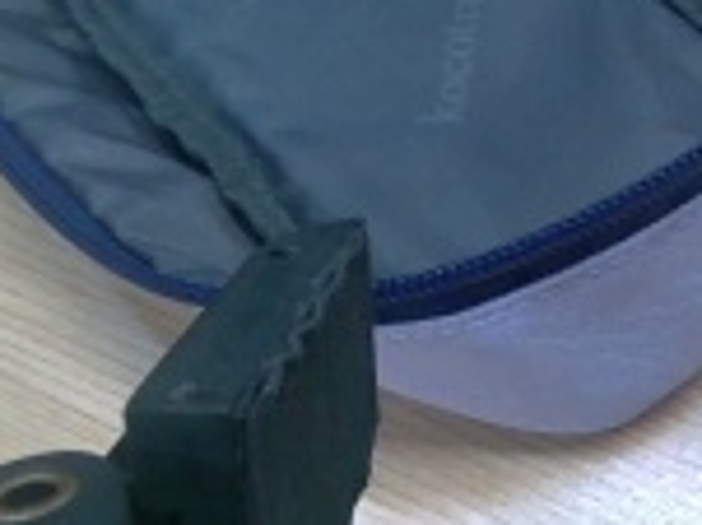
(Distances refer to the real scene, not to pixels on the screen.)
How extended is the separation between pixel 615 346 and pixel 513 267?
0.92 inches

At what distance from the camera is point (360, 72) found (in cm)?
20.2

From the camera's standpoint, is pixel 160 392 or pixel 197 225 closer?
pixel 160 392

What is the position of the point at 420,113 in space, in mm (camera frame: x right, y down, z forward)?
(14, -28, 193)

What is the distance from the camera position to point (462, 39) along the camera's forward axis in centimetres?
20.0

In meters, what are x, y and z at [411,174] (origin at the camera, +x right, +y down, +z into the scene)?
(0.011, -0.016, 0.186)

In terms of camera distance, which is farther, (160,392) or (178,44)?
(178,44)

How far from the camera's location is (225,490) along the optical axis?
72 millimetres

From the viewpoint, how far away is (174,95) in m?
0.208

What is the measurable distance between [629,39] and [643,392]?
0.245ft

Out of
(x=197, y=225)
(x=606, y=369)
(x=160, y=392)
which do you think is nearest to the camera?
(x=160, y=392)

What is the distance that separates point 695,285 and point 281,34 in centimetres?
10.9

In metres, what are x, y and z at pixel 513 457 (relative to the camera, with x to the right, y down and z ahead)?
(0.026, 0.031, 0.159)

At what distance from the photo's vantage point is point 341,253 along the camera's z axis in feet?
0.309

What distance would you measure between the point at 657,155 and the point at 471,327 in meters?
0.058

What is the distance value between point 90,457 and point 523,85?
13.2 centimetres

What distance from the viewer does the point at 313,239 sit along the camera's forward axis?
0.324ft

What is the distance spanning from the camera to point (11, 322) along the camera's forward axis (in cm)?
20.5

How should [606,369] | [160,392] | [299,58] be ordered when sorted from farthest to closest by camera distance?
1. [299,58]
2. [606,369]
3. [160,392]

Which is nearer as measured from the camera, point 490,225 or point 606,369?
point 606,369

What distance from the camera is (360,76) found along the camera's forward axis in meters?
0.201

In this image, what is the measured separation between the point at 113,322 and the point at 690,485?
0.107 m

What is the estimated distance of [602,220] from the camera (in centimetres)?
12.6
